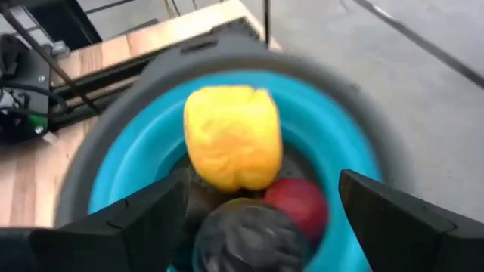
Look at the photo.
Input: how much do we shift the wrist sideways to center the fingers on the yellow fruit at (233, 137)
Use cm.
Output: 1.6cm to the left.
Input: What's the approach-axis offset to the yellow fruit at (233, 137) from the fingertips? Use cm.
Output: Approx. 4.7cm.
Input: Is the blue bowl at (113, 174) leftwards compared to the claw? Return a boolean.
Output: True
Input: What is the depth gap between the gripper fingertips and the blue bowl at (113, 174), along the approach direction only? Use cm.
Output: Approx. 5.3cm.
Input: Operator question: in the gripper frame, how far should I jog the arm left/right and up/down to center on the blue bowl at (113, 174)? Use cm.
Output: 9.9cm to the left / 2.8cm down.
